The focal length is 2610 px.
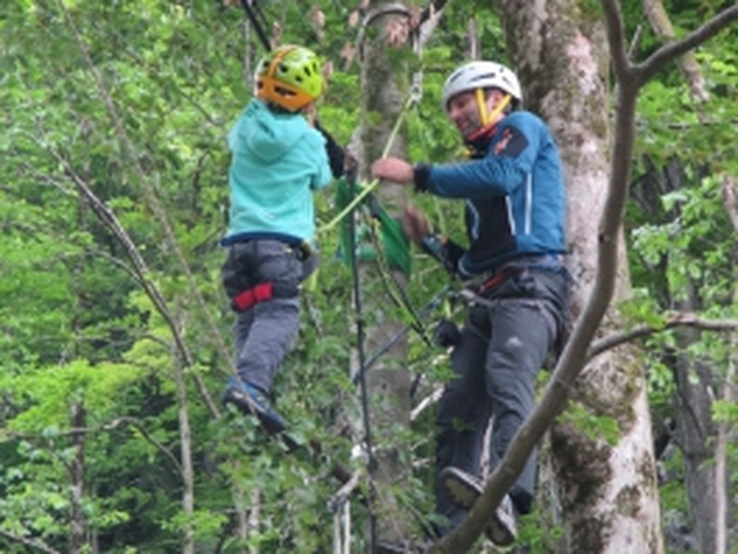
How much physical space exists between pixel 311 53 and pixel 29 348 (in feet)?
110

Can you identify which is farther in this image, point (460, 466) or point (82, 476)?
point (82, 476)

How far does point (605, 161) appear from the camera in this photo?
33.9 feet

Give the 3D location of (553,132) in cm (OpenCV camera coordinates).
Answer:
(73, -57, 1036)

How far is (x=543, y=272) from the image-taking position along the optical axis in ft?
30.6

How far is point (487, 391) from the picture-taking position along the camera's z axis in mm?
9805

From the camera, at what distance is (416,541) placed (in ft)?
29.8

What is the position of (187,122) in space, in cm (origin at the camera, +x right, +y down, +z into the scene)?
(-150, -127, 2148)

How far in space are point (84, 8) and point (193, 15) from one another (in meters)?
0.64

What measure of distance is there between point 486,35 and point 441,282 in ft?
21.3

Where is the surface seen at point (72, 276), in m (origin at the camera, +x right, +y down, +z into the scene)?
(-4.67, 0.00, 41.09)

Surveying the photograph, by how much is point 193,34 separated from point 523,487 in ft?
13.1

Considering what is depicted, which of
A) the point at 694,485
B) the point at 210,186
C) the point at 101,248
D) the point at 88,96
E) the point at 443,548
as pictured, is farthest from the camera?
the point at 101,248

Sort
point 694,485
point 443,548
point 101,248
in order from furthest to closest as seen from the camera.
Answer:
point 101,248 > point 694,485 > point 443,548

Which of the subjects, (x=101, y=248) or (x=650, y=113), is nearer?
(x=650, y=113)

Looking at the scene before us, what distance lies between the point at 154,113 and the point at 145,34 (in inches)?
73.9

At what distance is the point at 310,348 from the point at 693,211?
1086 centimetres

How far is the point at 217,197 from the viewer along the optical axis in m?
15.9

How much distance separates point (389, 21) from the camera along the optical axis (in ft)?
35.8

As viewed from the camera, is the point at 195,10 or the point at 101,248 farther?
the point at 101,248

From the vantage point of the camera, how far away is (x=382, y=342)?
34.5 feet

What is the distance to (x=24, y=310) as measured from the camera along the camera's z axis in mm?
38312

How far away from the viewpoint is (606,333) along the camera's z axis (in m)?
9.84
